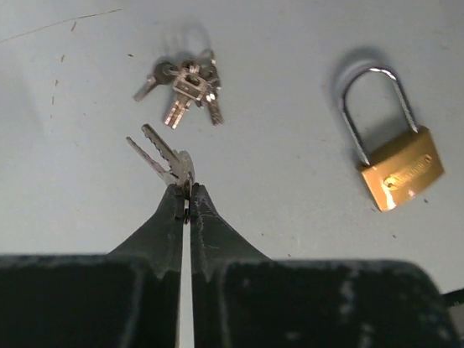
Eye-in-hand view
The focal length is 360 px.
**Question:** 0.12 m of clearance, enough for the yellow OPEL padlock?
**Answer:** Yes.

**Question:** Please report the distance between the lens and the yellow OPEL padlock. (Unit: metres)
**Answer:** Approximately 0.260 m.

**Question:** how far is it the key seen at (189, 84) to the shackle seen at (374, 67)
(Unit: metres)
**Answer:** Approximately 0.128 m.

